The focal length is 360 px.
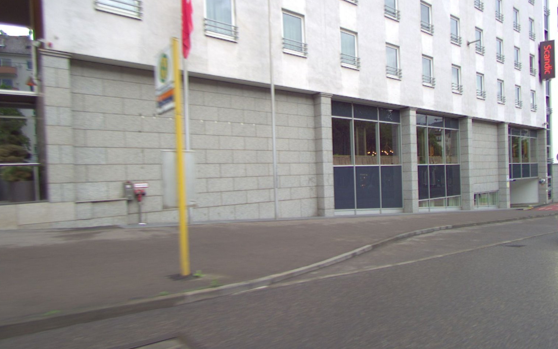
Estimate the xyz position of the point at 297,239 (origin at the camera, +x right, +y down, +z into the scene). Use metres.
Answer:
(0.47, 1.52, 8.83)

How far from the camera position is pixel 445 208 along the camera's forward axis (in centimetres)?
2168

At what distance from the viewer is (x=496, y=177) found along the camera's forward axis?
2605 cm

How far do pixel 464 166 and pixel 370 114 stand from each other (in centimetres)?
933

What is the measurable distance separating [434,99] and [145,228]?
56.2 feet

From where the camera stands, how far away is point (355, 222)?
1256 cm

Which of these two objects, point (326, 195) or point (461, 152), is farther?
point (461, 152)

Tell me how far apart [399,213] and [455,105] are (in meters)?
9.18

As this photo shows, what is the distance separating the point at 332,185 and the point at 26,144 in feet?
36.2

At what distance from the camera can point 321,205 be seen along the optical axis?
1513 centimetres

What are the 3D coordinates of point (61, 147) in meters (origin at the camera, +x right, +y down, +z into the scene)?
(-5.50, -0.65, 9.25)

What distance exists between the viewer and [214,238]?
26.9ft

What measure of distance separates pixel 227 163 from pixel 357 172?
6.89 meters

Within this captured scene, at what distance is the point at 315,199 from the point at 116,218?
7930 mm

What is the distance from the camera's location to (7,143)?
11.0m

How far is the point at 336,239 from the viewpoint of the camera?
912 centimetres

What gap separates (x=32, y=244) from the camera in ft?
22.6

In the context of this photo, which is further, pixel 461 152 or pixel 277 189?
pixel 461 152

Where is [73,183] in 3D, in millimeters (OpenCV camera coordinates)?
(-5529, 240, 9821)

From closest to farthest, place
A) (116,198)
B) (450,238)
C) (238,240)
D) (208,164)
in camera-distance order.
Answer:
(238,240)
(116,198)
(450,238)
(208,164)

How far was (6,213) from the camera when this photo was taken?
8.51 meters

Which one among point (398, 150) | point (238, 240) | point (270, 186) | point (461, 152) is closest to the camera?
point (238, 240)

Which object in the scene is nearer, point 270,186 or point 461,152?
point 270,186
